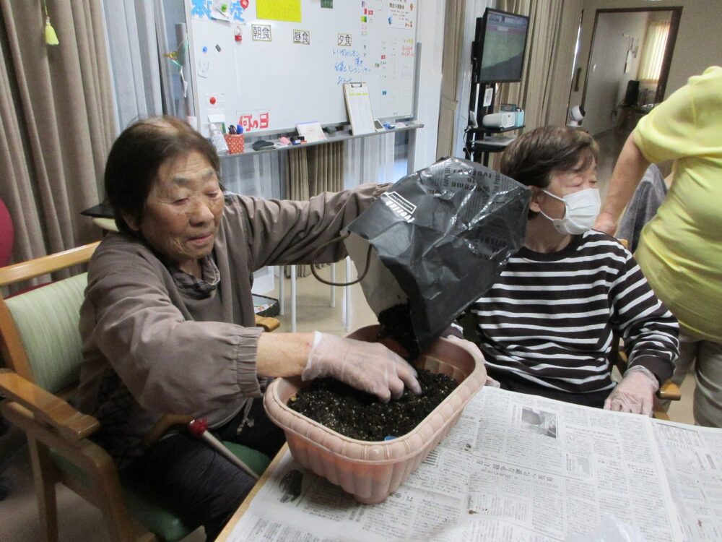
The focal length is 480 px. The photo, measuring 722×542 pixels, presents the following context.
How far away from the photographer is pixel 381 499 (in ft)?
2.44

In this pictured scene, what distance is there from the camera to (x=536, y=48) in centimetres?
555

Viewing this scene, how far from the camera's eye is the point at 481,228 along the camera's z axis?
0.82 m

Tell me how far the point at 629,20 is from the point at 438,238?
11.0 metres

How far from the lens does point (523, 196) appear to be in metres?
0.88

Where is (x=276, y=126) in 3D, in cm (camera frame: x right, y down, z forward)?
(-47, -80, 266)

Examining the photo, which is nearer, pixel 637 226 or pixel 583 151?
pixel 583 151

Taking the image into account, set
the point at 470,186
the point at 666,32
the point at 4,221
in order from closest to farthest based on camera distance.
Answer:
the point at 470,186 < the point at 4,221 < the point at 666,32

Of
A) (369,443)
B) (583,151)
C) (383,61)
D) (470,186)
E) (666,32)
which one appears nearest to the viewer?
(369,443)

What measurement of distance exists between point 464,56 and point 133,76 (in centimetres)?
333

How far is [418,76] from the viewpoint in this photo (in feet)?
12.0

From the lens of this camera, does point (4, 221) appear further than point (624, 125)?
No

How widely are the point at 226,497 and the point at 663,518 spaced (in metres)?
0.78

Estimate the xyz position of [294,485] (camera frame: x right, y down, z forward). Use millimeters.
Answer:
(-107, 343, 774)

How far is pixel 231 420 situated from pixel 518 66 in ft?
16.1

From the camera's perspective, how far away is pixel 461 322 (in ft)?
4.37

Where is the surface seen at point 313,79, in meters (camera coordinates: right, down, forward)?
(-0.27, -1.11, 2.81)

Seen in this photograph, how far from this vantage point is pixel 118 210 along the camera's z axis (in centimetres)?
98

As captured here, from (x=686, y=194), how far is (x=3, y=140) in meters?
2.08

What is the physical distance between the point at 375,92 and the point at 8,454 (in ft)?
9.23

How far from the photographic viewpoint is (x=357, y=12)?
2982 mm

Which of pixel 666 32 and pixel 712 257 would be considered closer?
pixel 712 257

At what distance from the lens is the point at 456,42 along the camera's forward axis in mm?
4188
